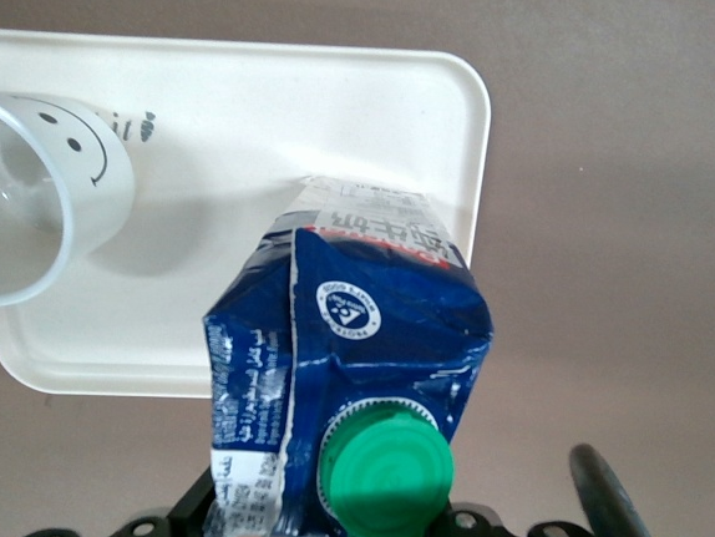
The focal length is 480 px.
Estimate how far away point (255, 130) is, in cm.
27.3
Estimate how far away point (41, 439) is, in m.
0.35
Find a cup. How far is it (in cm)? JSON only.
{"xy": [24, 206], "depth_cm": 28.0}
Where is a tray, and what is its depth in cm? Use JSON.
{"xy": [223, 122], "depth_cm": 27.1}
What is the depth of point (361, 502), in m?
0.12
